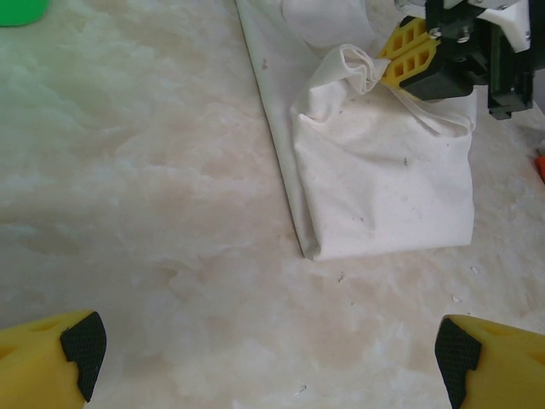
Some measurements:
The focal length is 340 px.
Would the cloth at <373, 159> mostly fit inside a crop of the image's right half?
Yes.
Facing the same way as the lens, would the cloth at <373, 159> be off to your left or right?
Right.
